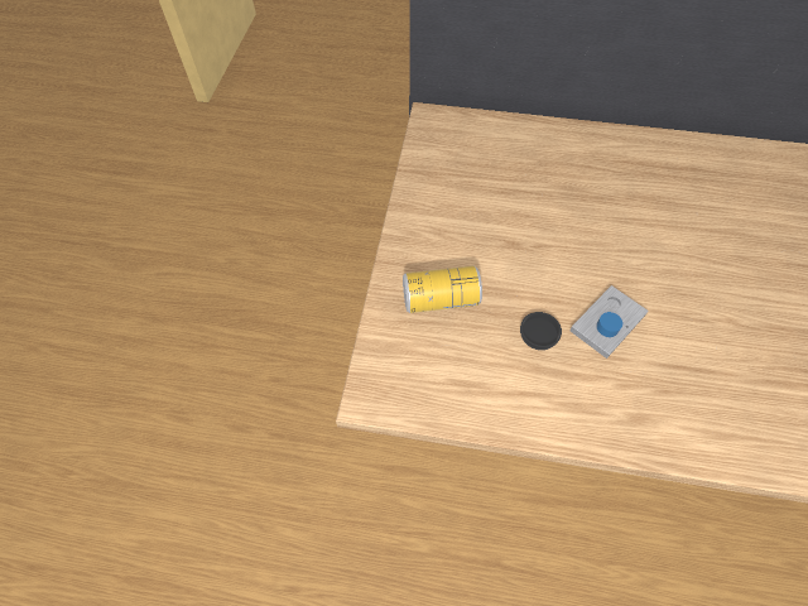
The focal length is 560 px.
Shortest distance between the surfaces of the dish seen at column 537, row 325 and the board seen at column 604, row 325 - 1.8 cm
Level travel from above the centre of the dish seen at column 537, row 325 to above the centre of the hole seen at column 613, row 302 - 13.7 cm
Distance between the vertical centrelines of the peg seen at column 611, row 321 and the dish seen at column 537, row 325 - 10.7 cm
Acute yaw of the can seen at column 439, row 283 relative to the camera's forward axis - 83°
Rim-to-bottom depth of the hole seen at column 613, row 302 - 0.7 cm
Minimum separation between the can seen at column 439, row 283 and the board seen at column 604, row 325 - 15.0 cm
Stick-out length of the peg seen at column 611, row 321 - 1.9 cm
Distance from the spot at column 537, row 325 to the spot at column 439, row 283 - 17.6 cm
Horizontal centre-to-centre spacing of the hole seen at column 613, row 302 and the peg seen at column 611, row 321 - 5.1 cm
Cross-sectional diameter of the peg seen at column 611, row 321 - 3.6 cm
